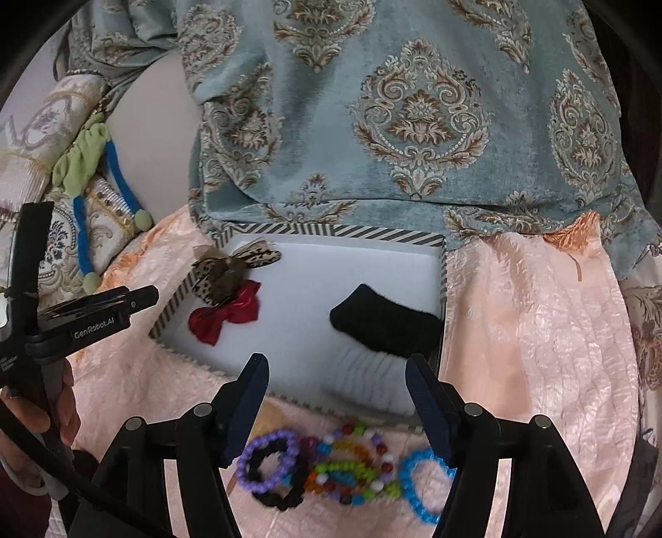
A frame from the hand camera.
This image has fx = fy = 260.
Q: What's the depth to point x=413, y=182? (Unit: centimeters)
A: 34.5 cm
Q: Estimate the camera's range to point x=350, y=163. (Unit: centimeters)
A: 36.3 cm
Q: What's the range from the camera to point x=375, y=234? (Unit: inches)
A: 12.7 in
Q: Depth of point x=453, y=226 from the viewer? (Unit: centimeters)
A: 32.9 cm
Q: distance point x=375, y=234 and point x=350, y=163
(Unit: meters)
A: 0.137 m
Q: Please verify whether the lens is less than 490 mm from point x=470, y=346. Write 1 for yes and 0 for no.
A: 1
